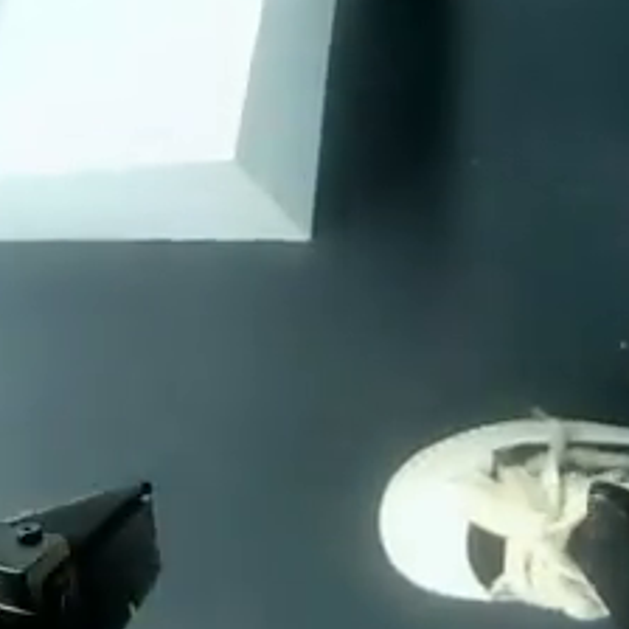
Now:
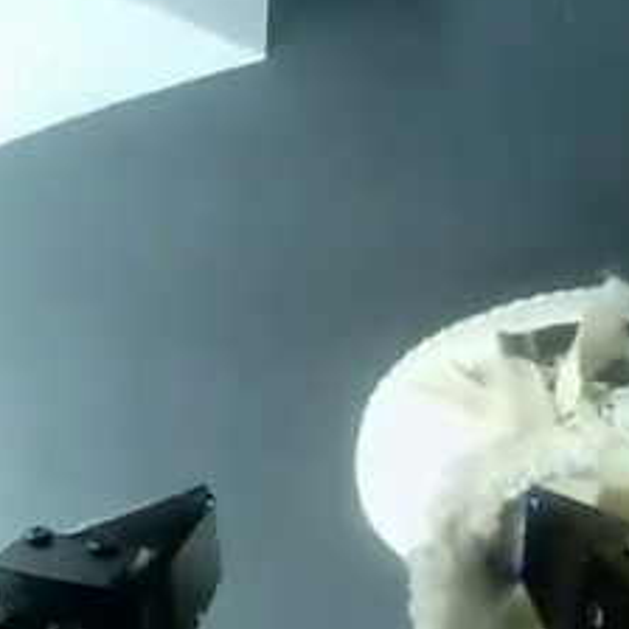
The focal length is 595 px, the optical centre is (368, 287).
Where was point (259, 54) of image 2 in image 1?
[305, 234]
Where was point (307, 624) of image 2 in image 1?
out of view
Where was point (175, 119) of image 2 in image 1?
[219, 265]
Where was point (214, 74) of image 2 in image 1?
[258, 237]
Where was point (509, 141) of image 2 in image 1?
[480, 324]
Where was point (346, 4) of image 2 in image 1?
[374, 208]
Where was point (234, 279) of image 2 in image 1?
[268, 397]
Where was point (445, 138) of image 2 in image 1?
[438, 317]
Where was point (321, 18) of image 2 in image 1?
[353, 214]
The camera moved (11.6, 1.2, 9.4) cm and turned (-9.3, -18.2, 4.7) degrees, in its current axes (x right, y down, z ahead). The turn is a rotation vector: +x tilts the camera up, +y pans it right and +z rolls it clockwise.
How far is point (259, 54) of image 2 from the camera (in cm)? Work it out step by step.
Same point in image 1: (305, 234)
Lens distortion: too large to triangulate
Depth ≈ 24.5 cm
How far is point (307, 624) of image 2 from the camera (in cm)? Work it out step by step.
Same point in image 1: out of view, so can't triangulate
Depth ≈ 25.4 cm
